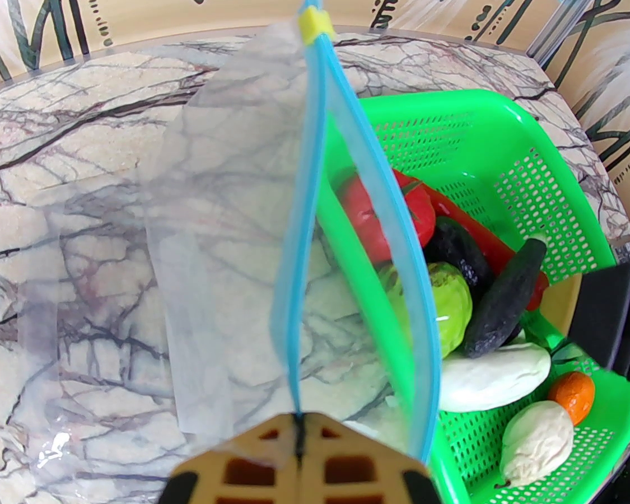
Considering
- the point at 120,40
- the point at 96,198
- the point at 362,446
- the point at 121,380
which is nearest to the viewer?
the point at 362,446

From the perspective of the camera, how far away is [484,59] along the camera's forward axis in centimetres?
50.5

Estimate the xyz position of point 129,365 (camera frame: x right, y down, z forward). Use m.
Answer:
(-0.136, 0.084, 0.242)

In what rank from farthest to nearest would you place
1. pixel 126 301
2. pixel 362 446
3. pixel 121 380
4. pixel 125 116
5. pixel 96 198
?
1. pixel 125 116
2. pixel 96 198
3. pixel 126 301
4. pixel 121 380
5. pixel 362 446

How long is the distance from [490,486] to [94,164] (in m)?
0.466

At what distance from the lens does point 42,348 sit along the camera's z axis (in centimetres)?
22.5

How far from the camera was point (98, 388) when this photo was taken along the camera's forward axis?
0.750ft

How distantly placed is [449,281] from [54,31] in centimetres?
49.5

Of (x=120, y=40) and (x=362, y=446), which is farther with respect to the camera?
(x=120, y=40)

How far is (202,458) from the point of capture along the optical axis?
2.63 inches

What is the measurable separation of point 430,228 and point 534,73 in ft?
1.771

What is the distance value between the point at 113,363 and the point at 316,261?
0.180 metres

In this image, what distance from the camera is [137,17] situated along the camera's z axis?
0.343 metres

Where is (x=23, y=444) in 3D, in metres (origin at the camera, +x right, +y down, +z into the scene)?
(-0.228, 0.156, 0.190)

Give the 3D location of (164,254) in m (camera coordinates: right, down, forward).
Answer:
(-0.117, 0.002, 0.277)

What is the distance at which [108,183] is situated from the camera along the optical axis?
288 mm

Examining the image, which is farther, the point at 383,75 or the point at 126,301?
the point at 383,75

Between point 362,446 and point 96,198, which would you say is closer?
point 362,446

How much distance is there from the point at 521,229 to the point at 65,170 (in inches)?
17.99

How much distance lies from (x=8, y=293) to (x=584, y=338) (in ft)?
1.343

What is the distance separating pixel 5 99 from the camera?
0.290 metres

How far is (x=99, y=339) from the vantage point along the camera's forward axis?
0.243 meters

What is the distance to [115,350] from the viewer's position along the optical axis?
0.797 feet
